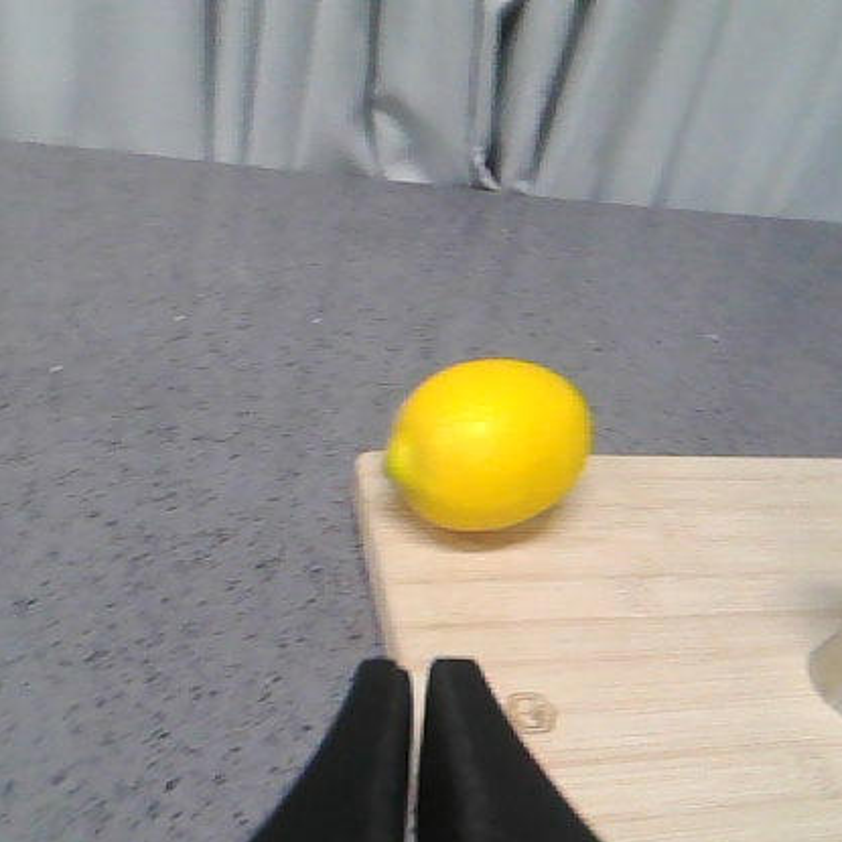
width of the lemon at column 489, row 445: 8 centimetres.
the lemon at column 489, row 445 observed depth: 36 centimetres.
